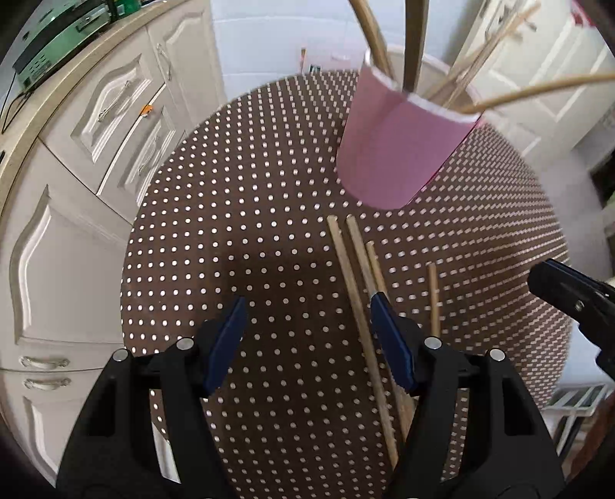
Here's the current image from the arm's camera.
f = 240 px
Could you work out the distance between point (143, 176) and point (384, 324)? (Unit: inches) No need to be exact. 27 in
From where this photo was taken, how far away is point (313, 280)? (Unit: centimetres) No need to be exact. 17 cm
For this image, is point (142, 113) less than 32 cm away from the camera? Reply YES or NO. NO
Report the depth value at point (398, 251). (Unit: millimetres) 177 mm
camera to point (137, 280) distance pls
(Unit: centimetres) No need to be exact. 15 cm
